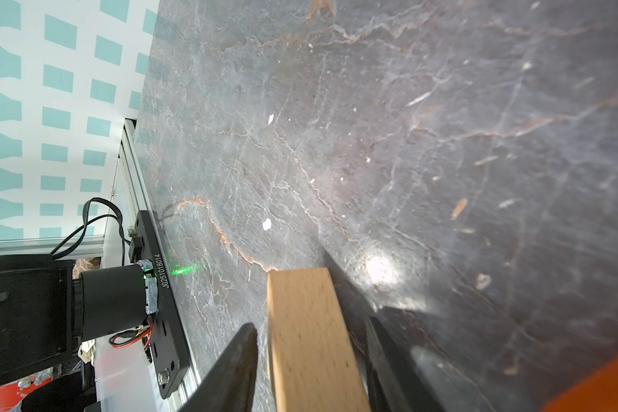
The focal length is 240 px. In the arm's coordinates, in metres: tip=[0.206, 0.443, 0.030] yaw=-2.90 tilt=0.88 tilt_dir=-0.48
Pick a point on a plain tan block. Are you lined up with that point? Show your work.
Plain tan block: at (314, 344)
Spot straight below the gripper: (311, 343)
Gap right in the picture ≈ 0.012 m
Gap up in the picture ≈ 0.007 m
Picture right, in the arm's axes = (cos(yaw), sin(yaw)) = (cos(-2.90), sin(-2.90)) = (-0.971, -0.239)
Picture up, in the arm's axes = (-sin(yaw), cos(yaw)) = (0.239, -0.971)
Move = gap right × picture right + gap up × picture up = 0.012 × (-0.971, -0.239) + 0.007 × (0.239, -0.971) = (-0.010, -0.010) m
Target = tip + move = (0.206, 0.443) + (-0.010, -0.010) = (0.196, 0.433) m
Length of the move = √((-0.010)² + (-0.010)²) = 0.014 m
Lined up (within 0.02 m)? 0.014 < 0.02, so yes
